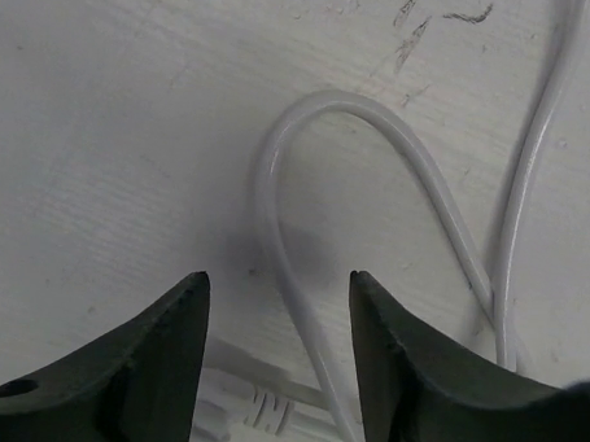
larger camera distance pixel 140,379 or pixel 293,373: pixel 293,373
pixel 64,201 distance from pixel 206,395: 8.2 centimetres
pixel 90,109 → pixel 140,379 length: 10.0 centimetres
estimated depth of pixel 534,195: 17.3 centimetres
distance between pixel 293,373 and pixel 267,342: 1.6 centimetres
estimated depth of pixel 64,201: 16.3 centimetres
